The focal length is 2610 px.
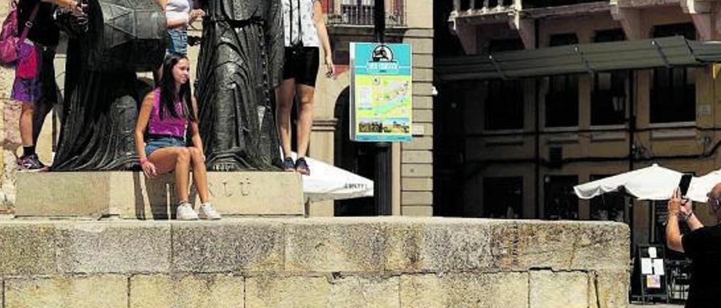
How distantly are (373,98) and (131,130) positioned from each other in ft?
34.7

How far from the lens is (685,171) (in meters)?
56.8

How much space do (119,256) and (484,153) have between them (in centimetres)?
4839

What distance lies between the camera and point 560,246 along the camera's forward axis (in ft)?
51.8

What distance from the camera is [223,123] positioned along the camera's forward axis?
16730 millimetres

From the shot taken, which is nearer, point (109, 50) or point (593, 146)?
point (109, 50)

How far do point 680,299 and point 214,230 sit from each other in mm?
27059

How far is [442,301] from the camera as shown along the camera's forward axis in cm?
1548

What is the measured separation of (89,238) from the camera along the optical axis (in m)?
14.6

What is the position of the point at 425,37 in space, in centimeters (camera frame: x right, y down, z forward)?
(135, -241, 5406)

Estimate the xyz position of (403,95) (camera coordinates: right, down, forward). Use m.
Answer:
(0.44, -0.60, 26.74)

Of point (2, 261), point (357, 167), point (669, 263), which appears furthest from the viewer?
point (357, 167)

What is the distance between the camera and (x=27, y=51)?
16788mm

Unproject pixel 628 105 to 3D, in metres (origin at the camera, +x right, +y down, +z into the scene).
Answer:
(6.10, -1.11, 59.42)

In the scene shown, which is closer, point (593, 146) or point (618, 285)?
point (618, 285)

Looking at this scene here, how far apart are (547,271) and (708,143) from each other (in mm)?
41520

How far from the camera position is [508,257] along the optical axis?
51.2 ft

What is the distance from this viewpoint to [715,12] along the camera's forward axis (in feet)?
188

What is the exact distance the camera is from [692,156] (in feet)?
188

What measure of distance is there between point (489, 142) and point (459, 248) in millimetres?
47206

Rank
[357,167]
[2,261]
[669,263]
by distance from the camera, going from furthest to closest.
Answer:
[357,167] > [669,263] > [2,261]

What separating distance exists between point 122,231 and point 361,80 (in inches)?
479

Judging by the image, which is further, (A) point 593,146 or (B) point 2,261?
(A) point 593,146
